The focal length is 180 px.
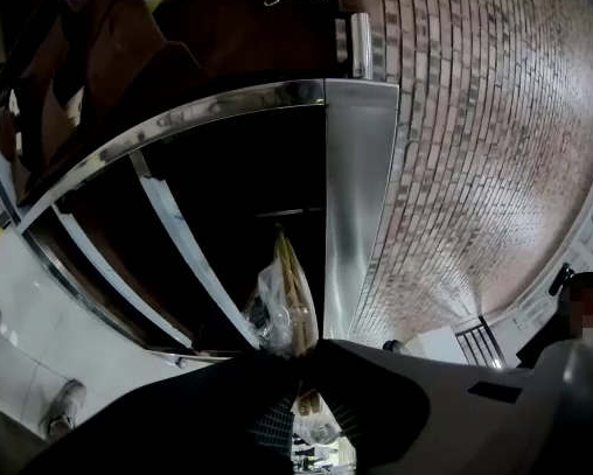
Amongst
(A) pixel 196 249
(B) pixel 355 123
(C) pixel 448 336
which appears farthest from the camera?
(C) pixel 448 336

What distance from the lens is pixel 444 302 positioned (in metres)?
1.433

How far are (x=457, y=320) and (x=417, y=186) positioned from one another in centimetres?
254.8

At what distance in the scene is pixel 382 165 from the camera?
18.6cm

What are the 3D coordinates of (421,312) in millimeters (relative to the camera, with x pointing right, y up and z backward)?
(1335, -778, -1509)

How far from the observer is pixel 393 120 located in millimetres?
155

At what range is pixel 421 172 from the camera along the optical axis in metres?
0.675

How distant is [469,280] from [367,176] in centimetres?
195.1

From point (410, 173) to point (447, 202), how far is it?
32.9 centimetres

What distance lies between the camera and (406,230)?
0.874 meters

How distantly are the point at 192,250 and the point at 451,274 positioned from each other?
5.661 ft

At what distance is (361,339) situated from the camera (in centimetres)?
185.0

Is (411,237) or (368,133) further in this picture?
(411,237)

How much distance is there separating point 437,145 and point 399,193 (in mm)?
277

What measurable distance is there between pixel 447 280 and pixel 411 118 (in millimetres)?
1362

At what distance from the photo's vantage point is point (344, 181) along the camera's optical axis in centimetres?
19.8

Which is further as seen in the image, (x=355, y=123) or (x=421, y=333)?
(x=421, y=333)

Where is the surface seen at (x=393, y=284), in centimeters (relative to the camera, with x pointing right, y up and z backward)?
(72.5, -34.0, -116.6)

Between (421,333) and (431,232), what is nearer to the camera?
(431,232)

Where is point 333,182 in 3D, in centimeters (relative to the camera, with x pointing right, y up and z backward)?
(4.2, 6.4, -19.8)

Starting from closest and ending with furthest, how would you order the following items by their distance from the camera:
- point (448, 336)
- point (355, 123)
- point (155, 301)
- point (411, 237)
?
point (355, 123) → point (155, 301) → point (411, 237) → point (448, 336)

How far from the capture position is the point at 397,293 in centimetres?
124.9

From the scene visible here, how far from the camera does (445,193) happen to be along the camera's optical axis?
0.731 meters
